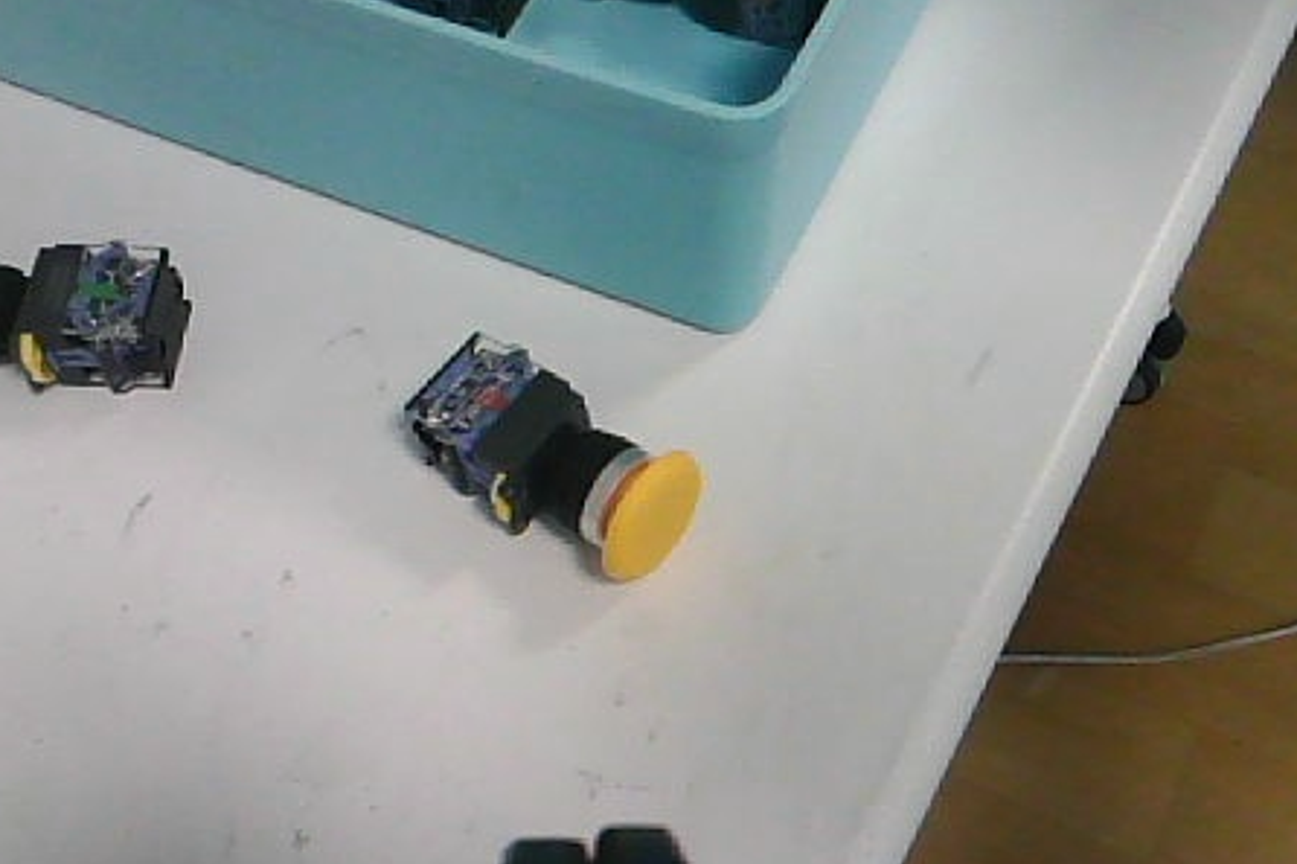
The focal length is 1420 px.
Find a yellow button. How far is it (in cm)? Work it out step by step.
Position in the image: (655, 504)
Opposite edges: (618, 577), (681, 452)
Size in pixels = √((681 − 618)² + (577 − 452)²) = 140 px
True size ≈ 3.6 cm
Distance from the camera = focal length × true size / size in pixels = 1420 × 3.6 / 140 = 36.5 cm
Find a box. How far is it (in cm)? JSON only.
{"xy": [641, 155], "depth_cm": 35.8}
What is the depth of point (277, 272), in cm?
44.7
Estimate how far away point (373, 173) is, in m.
0.43
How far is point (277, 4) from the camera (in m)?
0.38
